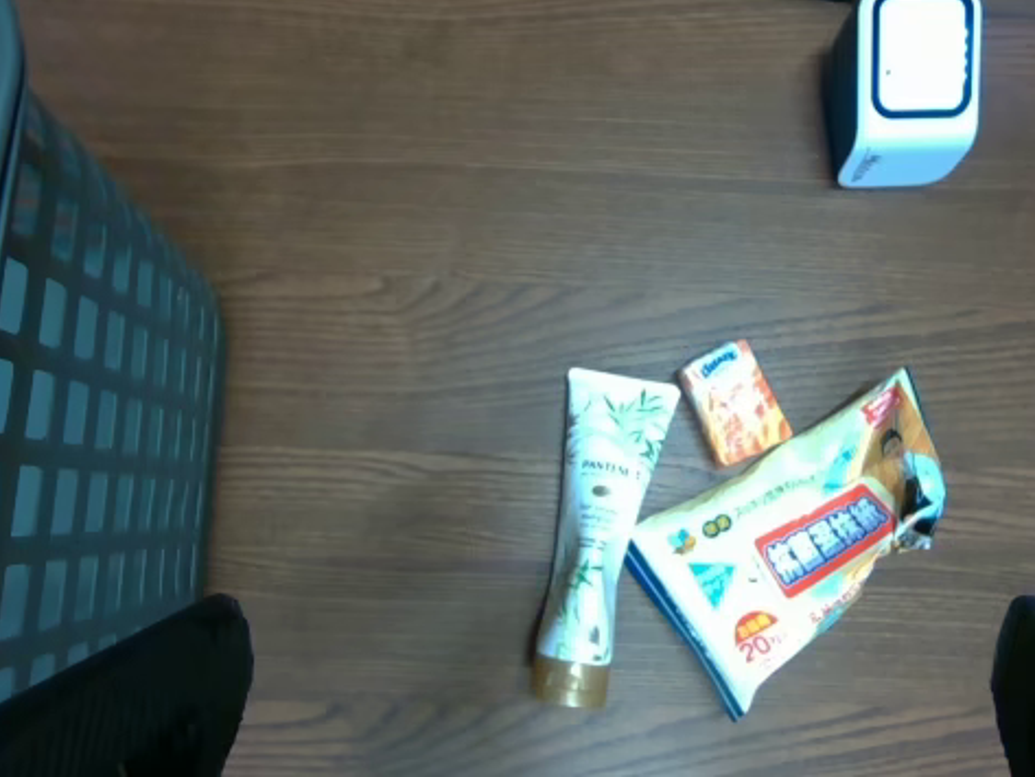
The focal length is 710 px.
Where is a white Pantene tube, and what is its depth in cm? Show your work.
Location: (618, 406)
Opposite edges: (568, 703), (624, 377)
Span in pixels = √((624 - 568)² + (703 - 377)²) = 331 px
Real span ≈ 20.9 cm
Distance from the camera = focal length · real span / span in pixels = 710 · 20.9 / 331 = 44.8 cm
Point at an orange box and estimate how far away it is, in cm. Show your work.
Location: (725, 384)
Opposite edges: (709, 355), (759, 455)
Span in pixels = √((759 - 709)² + (455 - 355)²) = 112 px
Real span ≈ 7.6 cm
Distance from the camera = focal length · real span / span in pixels = 710 · 7.6 / 112 = 48.2 cm
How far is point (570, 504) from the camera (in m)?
0.469
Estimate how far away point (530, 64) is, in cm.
54.3
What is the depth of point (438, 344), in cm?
50.0
